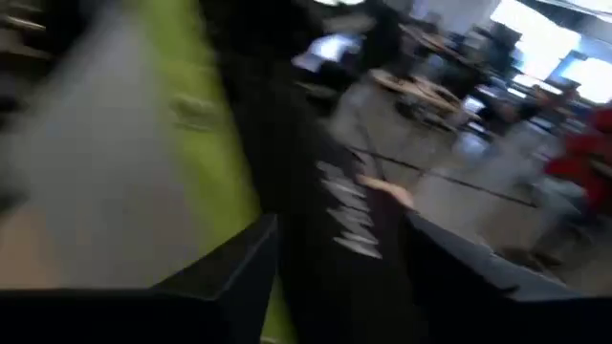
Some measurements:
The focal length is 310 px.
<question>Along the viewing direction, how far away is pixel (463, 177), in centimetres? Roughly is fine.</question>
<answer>311</answer>
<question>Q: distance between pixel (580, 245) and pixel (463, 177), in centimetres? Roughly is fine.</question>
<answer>108</answer>
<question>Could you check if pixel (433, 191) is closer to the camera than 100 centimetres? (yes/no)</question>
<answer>no</answer>
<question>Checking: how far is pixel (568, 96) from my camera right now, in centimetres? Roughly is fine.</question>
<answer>338</answer>
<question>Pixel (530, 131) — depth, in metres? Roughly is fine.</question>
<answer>3.55</answer>
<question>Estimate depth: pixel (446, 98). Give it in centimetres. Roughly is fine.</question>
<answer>264</answer>
